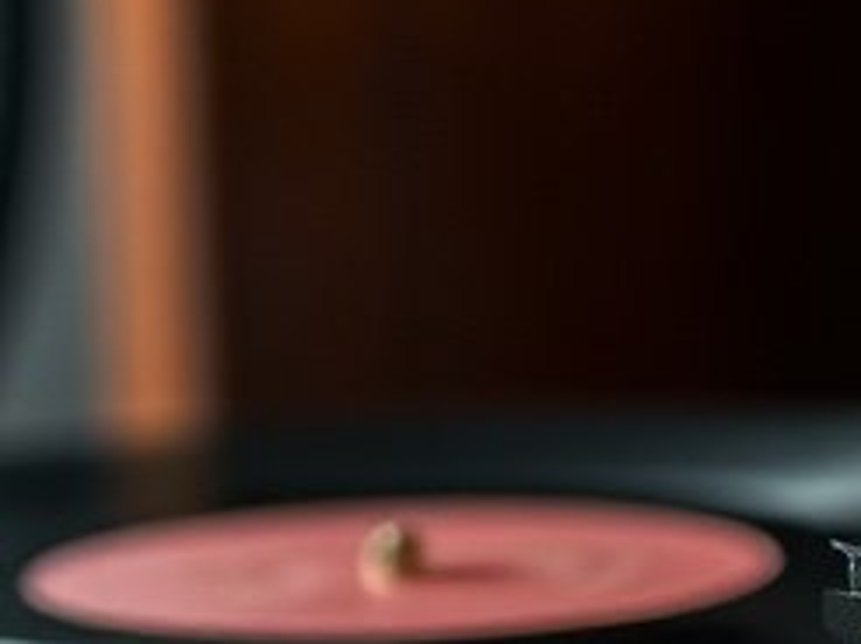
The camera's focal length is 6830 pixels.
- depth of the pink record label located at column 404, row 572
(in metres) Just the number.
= 0.929
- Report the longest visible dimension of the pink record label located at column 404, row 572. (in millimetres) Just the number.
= 103
